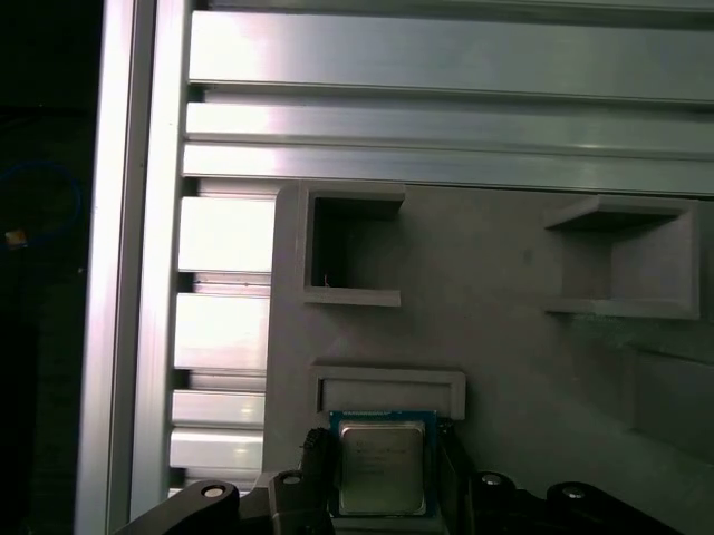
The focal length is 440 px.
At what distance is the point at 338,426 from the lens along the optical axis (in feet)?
0.482

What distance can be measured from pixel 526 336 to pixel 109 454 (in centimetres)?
17.1

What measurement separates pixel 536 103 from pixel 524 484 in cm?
15.3

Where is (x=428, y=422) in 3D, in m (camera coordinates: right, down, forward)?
(0.024, 0.051, 0.149)

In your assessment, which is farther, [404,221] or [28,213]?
[28,213]

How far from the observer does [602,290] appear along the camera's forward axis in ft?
0.556

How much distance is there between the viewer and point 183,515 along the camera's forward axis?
0.090 meters

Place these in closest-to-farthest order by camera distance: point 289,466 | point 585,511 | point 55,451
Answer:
point 585,511 → point 289,466 → point 55,451

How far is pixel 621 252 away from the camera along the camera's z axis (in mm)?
160

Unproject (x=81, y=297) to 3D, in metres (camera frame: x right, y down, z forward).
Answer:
(-0.632, 0.056, 1.004)

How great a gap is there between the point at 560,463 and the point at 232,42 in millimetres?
213

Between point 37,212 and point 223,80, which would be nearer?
point 223,80

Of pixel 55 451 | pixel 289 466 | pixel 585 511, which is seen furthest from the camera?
pixel 55 451

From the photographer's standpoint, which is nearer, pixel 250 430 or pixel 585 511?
pixel 585 511

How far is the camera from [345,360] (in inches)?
6.66

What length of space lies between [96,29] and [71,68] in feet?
0.359

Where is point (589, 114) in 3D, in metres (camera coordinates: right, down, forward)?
(0.096, -0.066, 0.181)

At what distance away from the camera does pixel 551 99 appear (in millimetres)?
181

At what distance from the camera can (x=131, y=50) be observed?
180 millimetres

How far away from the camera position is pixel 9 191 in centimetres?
101.3

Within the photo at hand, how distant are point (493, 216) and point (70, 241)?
3.619ft

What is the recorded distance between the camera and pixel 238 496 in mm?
101

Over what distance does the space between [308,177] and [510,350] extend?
10.5 cm
